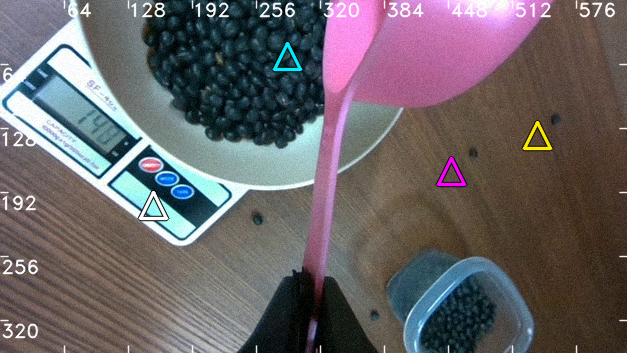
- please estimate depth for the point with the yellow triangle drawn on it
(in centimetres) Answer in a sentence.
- The distance between the lens and the point with the yellow triangle drawn on it is 37.1 cm.
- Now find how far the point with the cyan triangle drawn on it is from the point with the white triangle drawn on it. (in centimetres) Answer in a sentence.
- The straight-line distance between the point with the white triangle drawn on it and the point with the cyan triangle drawn on it is 14.3 cm.
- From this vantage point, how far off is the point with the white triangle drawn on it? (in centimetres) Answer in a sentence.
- The camera's distance to the point with the white triangle drawn on it comes out to 23.1 cm.
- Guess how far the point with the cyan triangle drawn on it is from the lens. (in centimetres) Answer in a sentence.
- The estimated depth of the point with the cyan triangle drawn on it from the camera is 19.2 cm.
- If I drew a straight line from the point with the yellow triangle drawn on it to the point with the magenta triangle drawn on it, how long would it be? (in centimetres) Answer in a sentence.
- The real-world distance between the point with the yellow triangle drawn on it and the point with the magenta triangle drawn on it is approximately 12.7 cm.
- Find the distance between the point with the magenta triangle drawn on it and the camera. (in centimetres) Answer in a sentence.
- The point with the magenta triangle drawn on it sits 34.0 cm from the camera.
